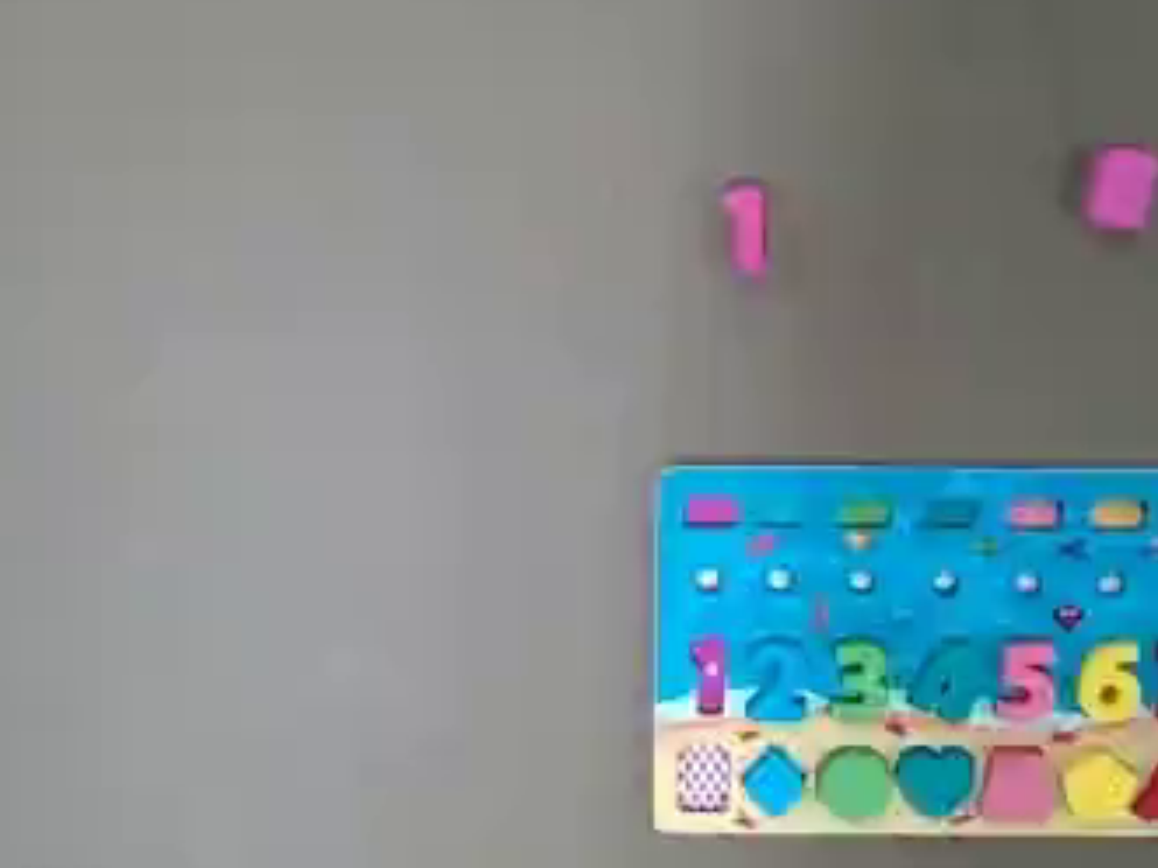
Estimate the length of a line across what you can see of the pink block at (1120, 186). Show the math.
Real span ~ 3.8 cm
Edge pixels: (1110, 233), (1129, 144)
Span in pixels = sqrt((1129 - 1110)**2 + (233 - 144)**2) = 91 px
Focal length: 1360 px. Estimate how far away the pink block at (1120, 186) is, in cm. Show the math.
Depth = focal length * real span / span in pixels = 1360 * 3.8 / 91 = 56.8 cm
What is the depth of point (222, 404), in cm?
62.1
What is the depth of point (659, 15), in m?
0.588
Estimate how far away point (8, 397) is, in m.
0.622
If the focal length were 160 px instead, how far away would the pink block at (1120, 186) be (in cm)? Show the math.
Depth = focal length * real span / span in pixels = 160 * 3.8 / 91 = 6.7 cm
